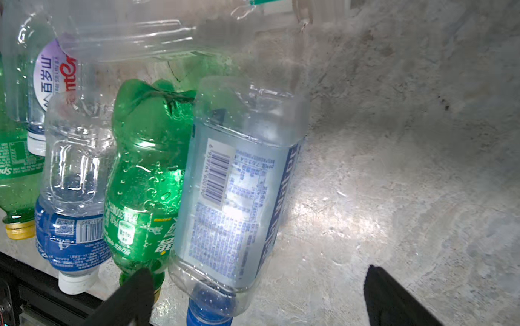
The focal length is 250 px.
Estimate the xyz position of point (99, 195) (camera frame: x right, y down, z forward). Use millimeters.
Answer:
(-114, 21, 183)

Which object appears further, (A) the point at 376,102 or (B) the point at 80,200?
(B) the point at 80,200

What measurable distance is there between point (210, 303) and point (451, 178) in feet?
0.485

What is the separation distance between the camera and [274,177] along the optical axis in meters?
0.126

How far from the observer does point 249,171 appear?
4.86 inches

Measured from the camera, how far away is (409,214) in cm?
15.4

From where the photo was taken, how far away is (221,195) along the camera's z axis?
0.131 meters

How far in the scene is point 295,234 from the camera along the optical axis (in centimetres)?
18.5

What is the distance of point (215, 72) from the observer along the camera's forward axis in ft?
0.585

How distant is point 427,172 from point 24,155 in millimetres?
310

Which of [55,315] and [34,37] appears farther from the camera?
[55,315]

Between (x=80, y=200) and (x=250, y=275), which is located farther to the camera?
(x=80, y=200)

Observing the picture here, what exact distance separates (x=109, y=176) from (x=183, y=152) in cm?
5.4

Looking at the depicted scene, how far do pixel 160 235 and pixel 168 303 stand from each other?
0.398ft

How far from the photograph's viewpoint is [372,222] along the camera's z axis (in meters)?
0.163

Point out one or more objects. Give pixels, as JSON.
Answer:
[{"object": "clear blue-capped bottle", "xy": [239, 188]}]

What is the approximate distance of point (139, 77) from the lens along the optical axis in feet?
0.668

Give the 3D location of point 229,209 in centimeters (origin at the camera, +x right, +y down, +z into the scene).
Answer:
(-1.5, 2.2, 13.2)
